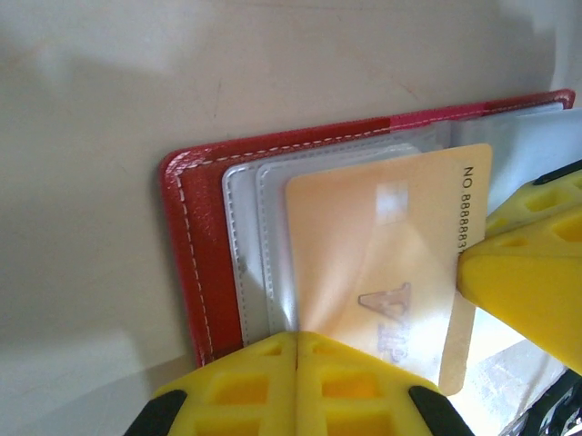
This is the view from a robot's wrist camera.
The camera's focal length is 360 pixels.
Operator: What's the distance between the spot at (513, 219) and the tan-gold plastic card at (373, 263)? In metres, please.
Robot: 0.044 metres
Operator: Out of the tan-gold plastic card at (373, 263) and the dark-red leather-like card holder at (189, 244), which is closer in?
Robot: The dark-red leather-like card holder
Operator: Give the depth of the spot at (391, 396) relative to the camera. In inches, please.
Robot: 2.4 inches
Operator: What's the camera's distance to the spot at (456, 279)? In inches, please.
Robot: 4.0 inches
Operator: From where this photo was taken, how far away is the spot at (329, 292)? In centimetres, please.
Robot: 8.9 centimetres
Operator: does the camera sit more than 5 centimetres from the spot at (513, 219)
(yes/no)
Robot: Yes
